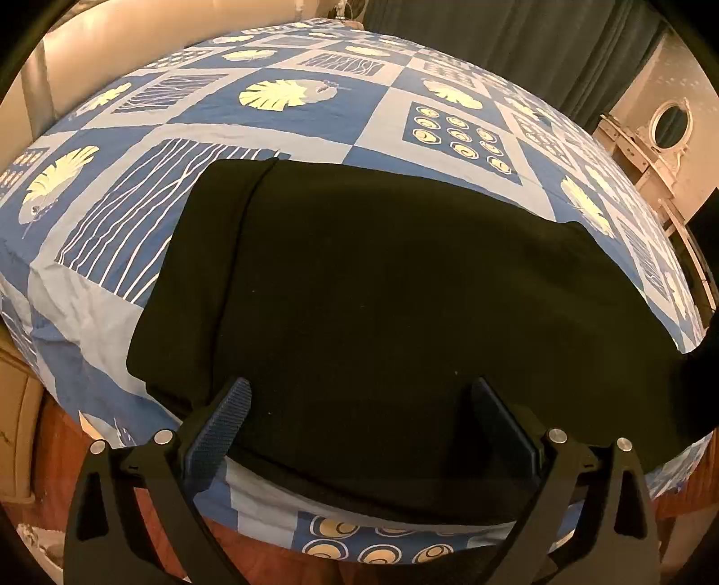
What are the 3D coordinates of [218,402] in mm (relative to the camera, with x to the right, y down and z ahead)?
(-48, 35, 80)

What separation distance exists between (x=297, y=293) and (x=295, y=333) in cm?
1.7

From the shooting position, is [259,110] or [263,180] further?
[259,110]

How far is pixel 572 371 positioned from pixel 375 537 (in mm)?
166

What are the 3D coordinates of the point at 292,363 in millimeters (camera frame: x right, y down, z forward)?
(-27, 25, 105)

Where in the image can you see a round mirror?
(670,126)

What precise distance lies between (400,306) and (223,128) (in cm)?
24.2

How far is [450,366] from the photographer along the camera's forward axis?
0.11m

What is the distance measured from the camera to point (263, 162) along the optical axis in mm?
140

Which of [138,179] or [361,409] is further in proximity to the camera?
[138,179]

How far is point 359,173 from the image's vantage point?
14.7 centimetres

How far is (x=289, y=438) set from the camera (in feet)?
0.31

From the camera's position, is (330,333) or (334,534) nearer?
(330,333)

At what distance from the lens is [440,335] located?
4.60 inches

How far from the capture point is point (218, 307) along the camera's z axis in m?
0.11

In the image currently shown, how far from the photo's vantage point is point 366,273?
0.12 metres

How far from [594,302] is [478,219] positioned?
0.12m

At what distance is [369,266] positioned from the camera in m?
0.12
